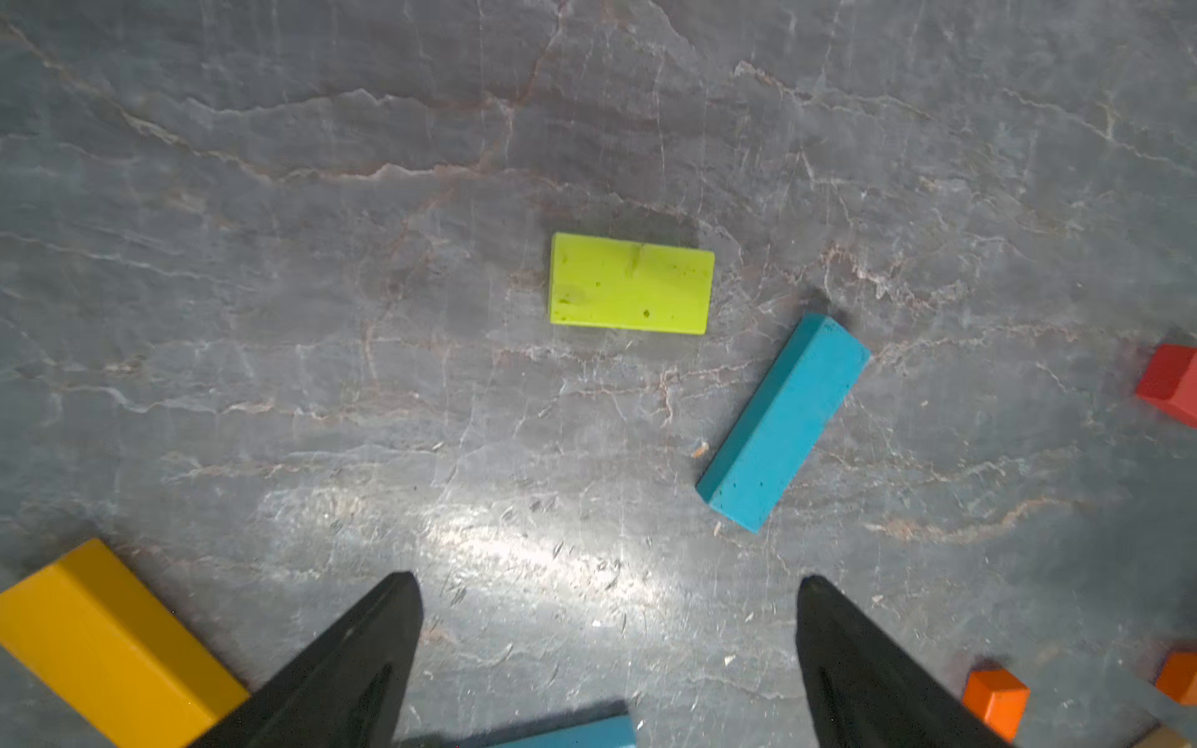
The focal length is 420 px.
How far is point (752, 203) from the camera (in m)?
0.170
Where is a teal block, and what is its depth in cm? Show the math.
Pixel: (817, 369)
Endpoints: (723, 514), (843, 328)
Apparent size = sqrt((843 - 723)^2 + (514 - 328)^2) = 221 px
Actual size: about 8.8 cm
Distance = focal length * actual size / apparent size = 420 * 8.8 / 221 = 16.7 cm
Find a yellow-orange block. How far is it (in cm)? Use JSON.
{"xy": [995, 692], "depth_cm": 24.6}
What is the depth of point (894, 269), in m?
0.189
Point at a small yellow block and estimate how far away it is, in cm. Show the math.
Pixel: (617, 284)
Endpoints: (550, 277), (710, 292)
Apparent size = sqrt((710 - 550)^2 + (292 - 277)^2) = 161 px
Actual size: about 6.0 cm
Distance = focal length * actual size / apparent size = 420 * 6.0 / 161 = 15.7 cm
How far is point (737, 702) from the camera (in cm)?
22.0
